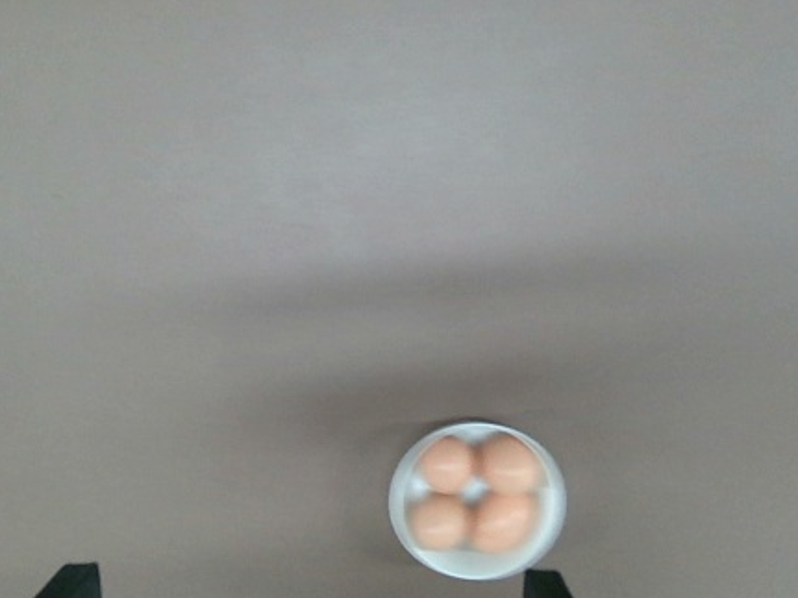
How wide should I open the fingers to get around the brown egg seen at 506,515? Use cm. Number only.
4.5
